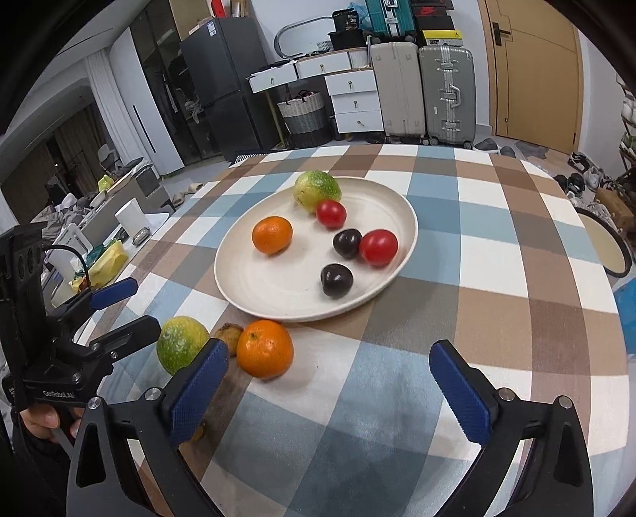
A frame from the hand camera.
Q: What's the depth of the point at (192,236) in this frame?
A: The depth is 33.0 centimeters.
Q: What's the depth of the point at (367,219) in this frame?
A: The depth is 24.9 centimeters.
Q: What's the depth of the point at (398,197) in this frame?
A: The depth is 22.9 centimeters.
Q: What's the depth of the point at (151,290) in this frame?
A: The depth is 26.8 centimeters.
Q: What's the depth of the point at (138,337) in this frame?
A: The depth is 11.7 centimeters.
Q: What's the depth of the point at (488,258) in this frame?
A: The depth is 18.8 centimeters.
